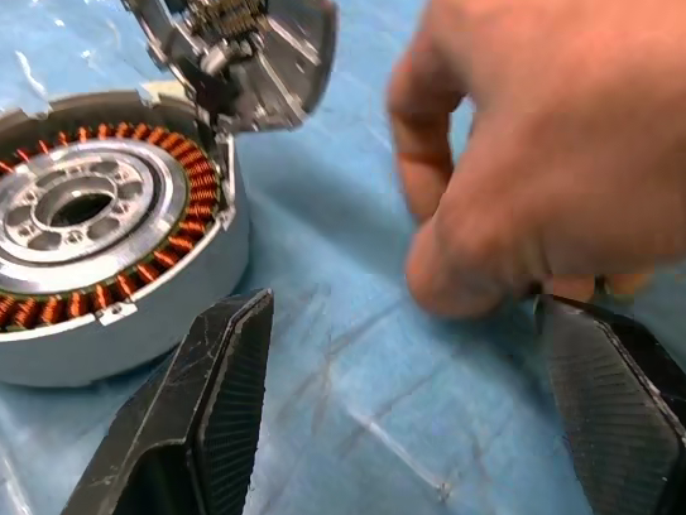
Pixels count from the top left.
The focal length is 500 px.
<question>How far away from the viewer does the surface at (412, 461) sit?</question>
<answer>Approx. 11.8 cm.</answer>
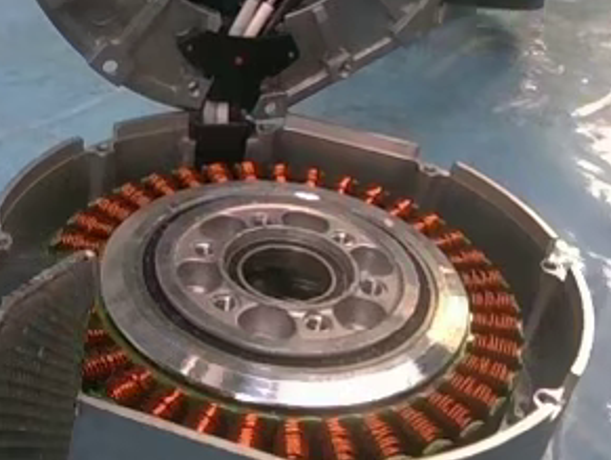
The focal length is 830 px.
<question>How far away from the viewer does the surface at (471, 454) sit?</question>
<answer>Approx. 9.8 cm.</answer>
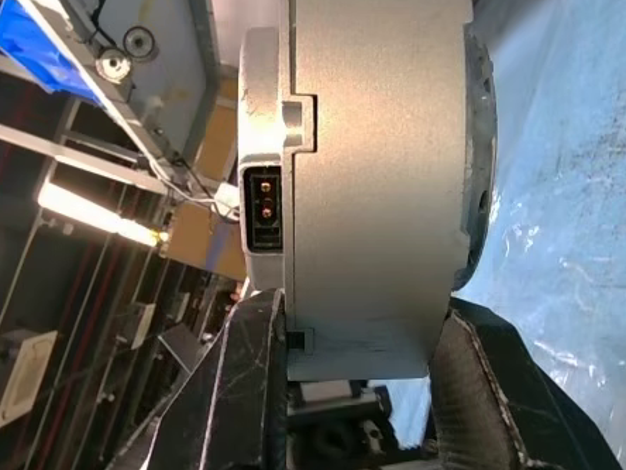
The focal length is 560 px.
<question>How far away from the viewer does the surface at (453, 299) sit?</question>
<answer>Approx. 9.4 cm.</answer>
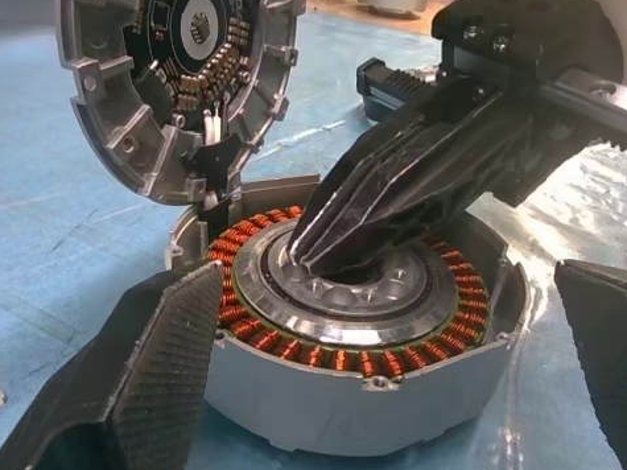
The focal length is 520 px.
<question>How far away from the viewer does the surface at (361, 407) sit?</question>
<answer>Approx. 10.2 cm.</answer>
